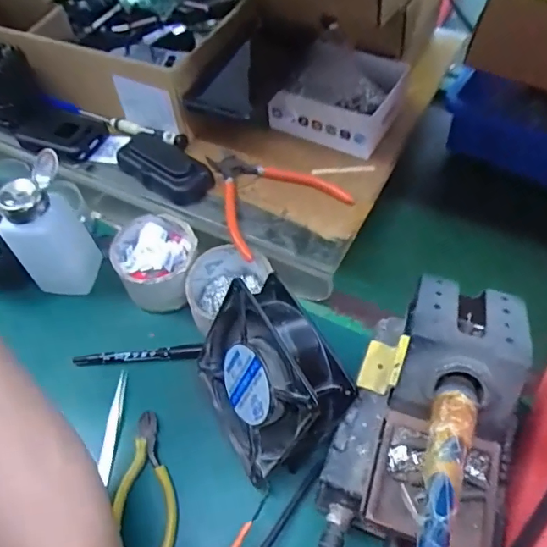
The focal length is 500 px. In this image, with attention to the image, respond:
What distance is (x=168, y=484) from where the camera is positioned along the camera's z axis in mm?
403

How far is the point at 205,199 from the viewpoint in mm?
512

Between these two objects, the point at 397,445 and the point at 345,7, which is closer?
the point at 397,445

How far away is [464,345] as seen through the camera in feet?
0.951

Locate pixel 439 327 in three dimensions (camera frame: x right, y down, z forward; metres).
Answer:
(0.099, 0.032, 0.298)

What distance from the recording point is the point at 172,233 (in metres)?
0.510

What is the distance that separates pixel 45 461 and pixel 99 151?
0.366 metres

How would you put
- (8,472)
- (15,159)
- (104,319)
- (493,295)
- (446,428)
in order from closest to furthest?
(446,428)
(8,472)
(493,295)
(104,319)
(15,159)

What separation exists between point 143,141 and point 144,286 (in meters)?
0.186

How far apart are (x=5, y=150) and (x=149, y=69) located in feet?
0.680

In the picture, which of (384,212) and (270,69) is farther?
(270,69)

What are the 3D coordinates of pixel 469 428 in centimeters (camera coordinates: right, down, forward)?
(10.3, 8.1, 26.1)

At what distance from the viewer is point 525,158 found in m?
0.551

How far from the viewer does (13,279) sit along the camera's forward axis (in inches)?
20.08

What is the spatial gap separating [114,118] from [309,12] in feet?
0.823

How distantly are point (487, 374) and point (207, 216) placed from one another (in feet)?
1.017

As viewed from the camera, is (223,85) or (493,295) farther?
(223,85)

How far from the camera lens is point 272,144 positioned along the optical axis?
552 mm

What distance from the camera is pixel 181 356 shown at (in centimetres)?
47.1

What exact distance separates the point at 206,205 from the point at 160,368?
169 millimetres

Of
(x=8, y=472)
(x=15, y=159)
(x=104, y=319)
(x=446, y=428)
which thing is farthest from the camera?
(x=15, y=159)

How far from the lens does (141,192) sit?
51.7cm

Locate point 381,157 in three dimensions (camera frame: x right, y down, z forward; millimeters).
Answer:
(114, -123, 527)
